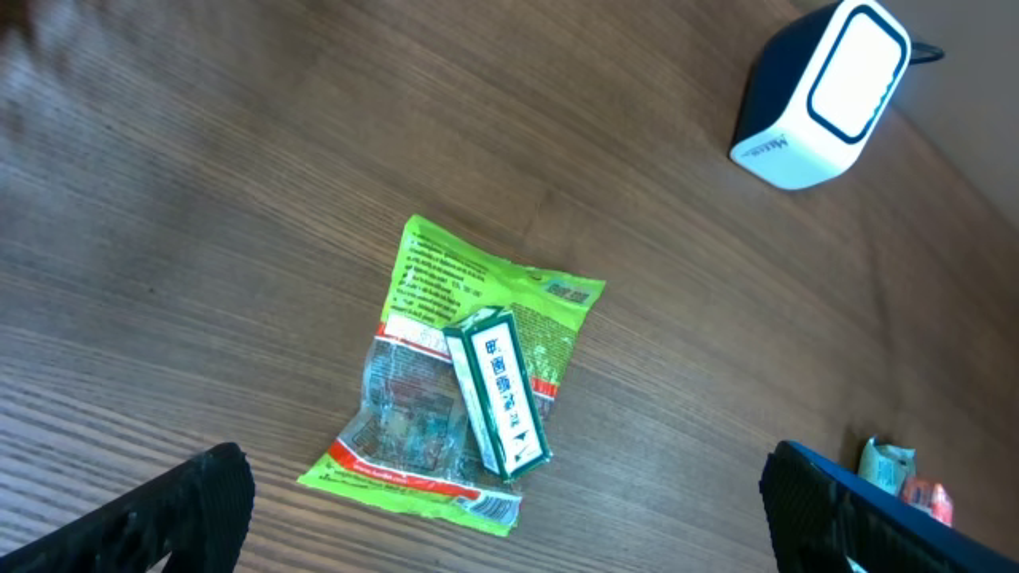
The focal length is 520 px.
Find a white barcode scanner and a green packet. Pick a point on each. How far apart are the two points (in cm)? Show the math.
White barcode scanner: at (833, 62), depth ~ 37.2 cm
Green packet: at (402, 462), depth ~ 28.2 cm
Offset across the image ~ 39.2 cm
Depth offset = 37.2 - 28.2 = 9.0 cm
Straight-line distance = sqrt(offset across the image**2 + depth offset**2) = sqrt(39.2**2 + 9.0**2) = 40.2 cm
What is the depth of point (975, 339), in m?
0.600
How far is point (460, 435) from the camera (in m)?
0.300
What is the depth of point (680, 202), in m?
0.410
